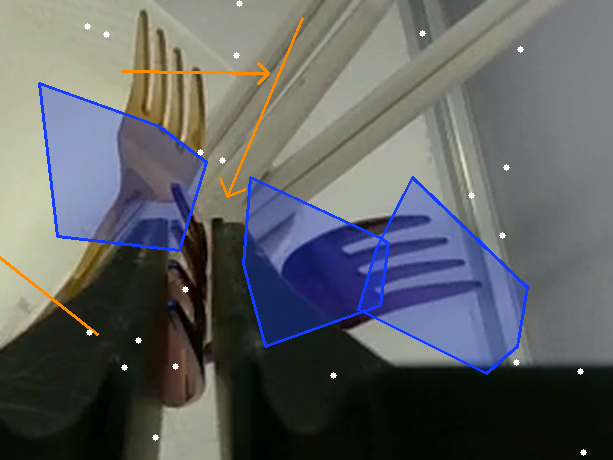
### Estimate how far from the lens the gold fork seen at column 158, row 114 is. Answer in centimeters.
19.0 centimetres

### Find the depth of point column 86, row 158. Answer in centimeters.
37.7 centimetres

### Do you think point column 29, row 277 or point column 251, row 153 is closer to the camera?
point column 251, row 153

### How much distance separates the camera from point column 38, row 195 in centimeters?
36.8 centimetres

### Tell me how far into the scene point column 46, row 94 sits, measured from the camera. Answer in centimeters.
37.5 centimetres

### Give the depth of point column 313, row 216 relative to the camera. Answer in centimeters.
41.2 centimetres

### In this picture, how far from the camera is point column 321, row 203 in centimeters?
41.5 centimetres

